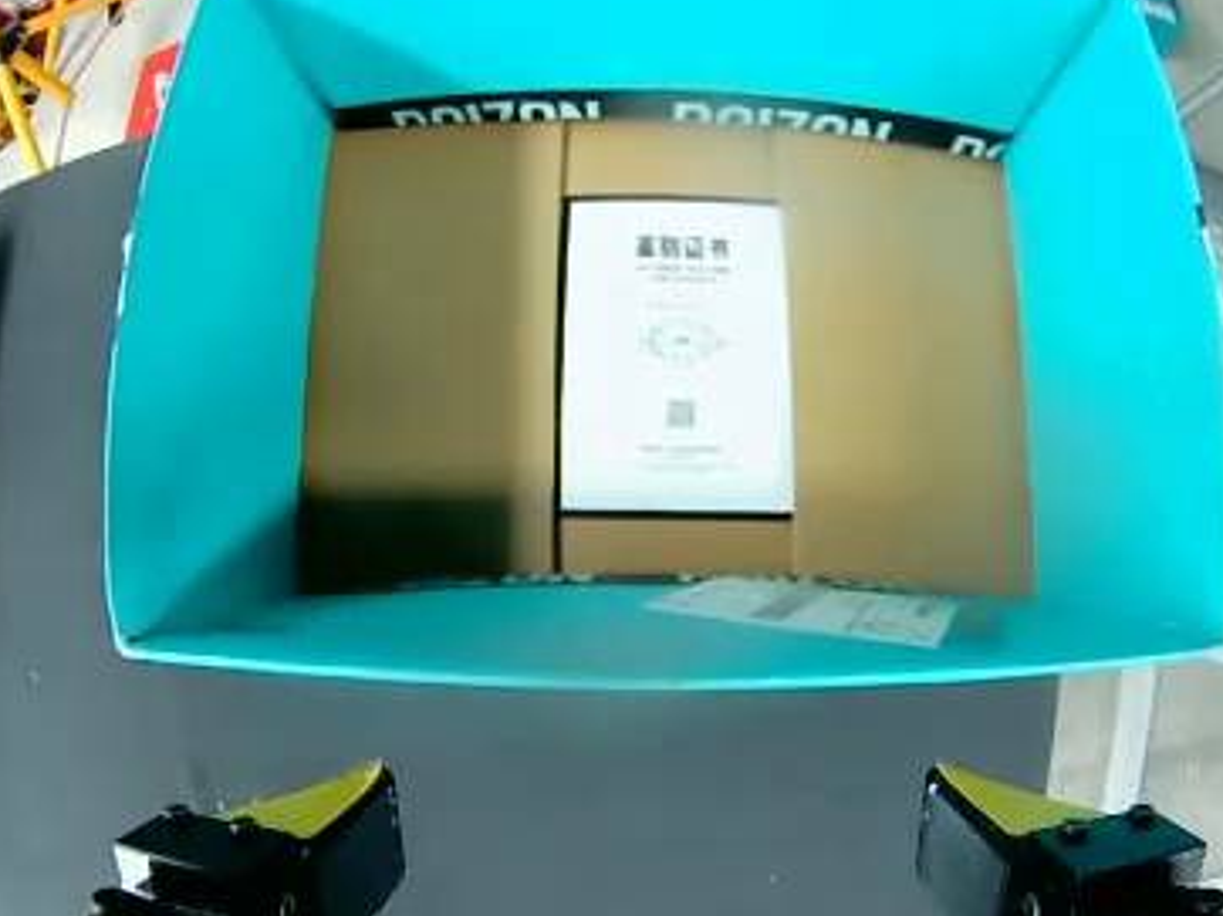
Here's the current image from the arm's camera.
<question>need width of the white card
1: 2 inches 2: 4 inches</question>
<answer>2</answer>
